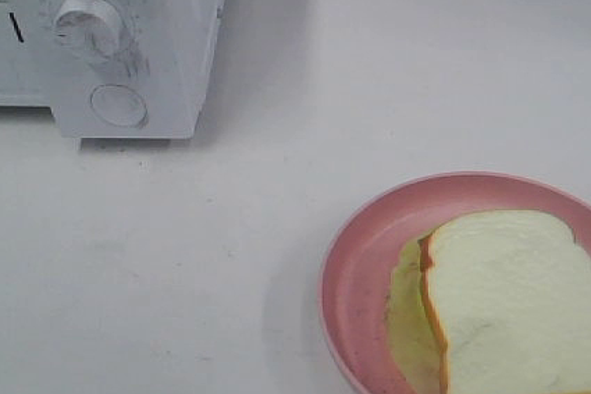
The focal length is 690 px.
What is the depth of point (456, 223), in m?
0.420
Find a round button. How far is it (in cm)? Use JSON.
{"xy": [118, 103], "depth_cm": 48.0}
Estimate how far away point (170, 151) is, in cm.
52.3
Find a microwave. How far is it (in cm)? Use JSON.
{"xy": [106, 43], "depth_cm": 42.6}
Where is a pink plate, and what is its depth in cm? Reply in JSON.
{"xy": [362, 256], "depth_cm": 45.0}
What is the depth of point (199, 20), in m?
0.517
